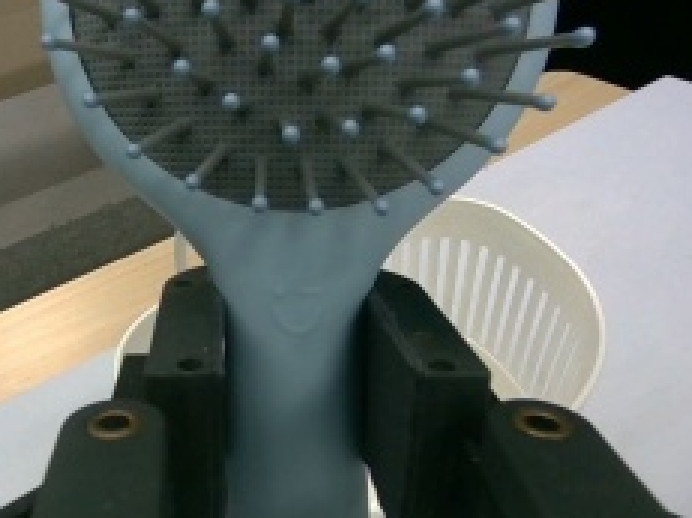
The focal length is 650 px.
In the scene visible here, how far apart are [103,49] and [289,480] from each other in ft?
0.210

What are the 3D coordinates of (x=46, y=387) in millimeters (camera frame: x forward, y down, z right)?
(327, 69, -161)

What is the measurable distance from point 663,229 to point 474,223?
0.205 m

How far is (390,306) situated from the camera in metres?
0.094

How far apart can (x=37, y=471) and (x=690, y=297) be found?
1.143 ft

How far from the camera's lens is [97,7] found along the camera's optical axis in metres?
0.075

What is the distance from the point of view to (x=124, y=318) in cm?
39.7

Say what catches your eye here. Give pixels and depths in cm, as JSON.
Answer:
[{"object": "pale blue handle", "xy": [289, 411], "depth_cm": 9.2}]

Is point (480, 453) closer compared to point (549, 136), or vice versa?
point (480, 453)

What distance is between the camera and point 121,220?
1640 millimetres

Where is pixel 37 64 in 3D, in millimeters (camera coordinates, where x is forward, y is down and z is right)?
(1481, -474, -743)

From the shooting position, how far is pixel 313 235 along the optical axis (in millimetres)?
88

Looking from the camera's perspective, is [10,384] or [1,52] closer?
[10,384]

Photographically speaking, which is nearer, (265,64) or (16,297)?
(265,64)

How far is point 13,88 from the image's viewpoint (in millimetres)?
1472

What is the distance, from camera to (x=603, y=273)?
1.295 feet

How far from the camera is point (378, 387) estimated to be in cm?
9.1

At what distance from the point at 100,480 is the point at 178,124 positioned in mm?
45
